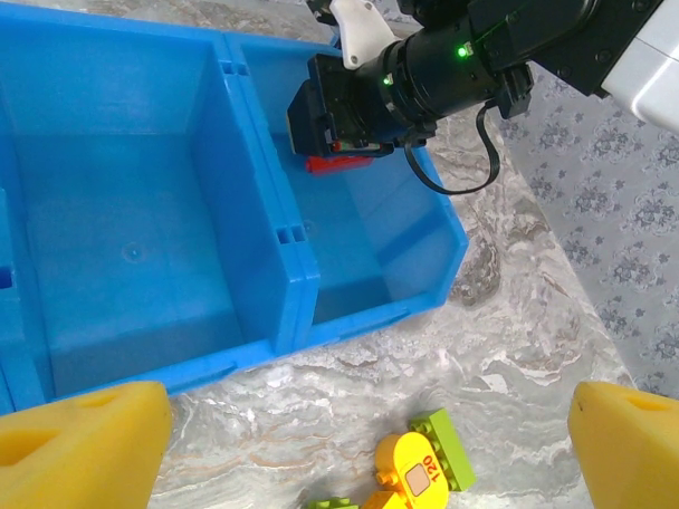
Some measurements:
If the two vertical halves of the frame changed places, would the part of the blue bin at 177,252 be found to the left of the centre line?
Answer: No.
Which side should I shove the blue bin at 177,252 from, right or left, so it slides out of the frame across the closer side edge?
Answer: Right.
